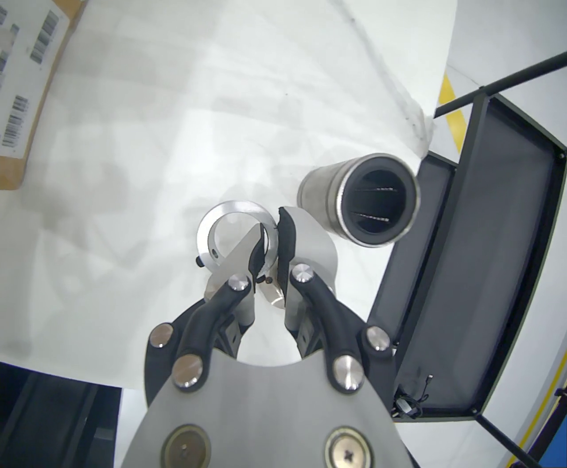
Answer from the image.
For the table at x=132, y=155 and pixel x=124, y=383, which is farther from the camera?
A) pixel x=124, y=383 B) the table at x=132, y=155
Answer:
A)
